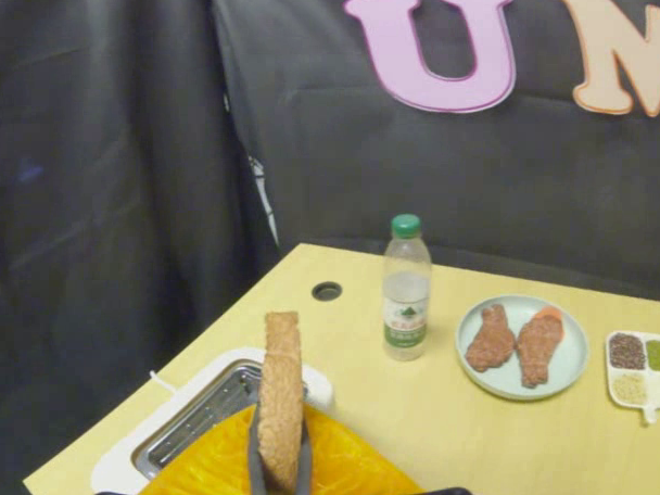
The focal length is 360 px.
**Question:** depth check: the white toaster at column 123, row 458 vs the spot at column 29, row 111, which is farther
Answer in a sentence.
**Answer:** The spot at column 29, row 111 is more distant.

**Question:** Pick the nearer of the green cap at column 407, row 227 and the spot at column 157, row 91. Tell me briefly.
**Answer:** The green cap at column 407, row 227.

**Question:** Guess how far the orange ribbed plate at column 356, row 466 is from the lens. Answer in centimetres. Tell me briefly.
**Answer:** Around 9.0 cm.

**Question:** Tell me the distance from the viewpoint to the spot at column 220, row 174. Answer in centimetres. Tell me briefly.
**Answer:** Approximately 77.5 cm.

